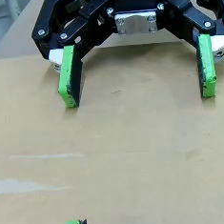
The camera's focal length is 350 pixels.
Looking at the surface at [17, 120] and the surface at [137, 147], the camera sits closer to the surface at [137, 147].
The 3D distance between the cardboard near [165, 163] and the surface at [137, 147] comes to 2.1 centimetres.
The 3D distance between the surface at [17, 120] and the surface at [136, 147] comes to 9.0 centimetres.
